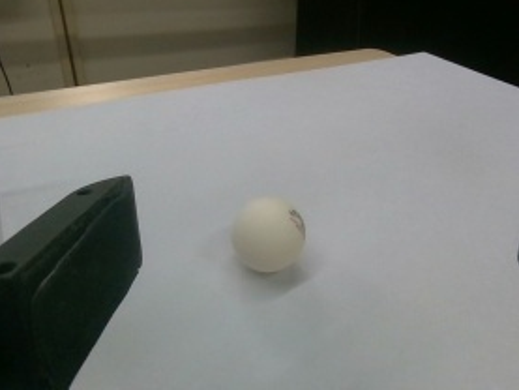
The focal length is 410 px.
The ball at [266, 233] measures 3.8 cm across.
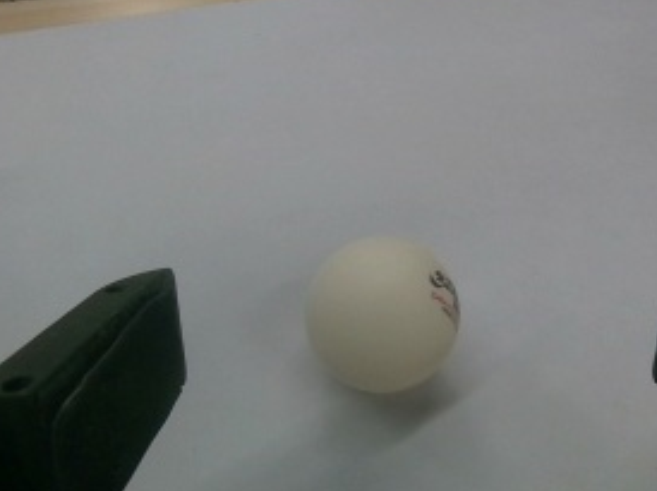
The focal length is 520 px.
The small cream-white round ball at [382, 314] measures 3.7 cm across.
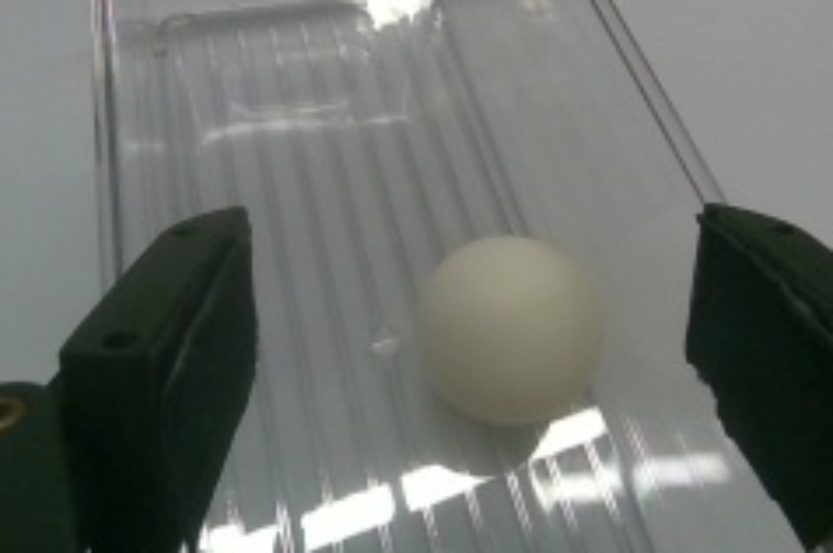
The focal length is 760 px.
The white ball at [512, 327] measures 3.9 cm across.
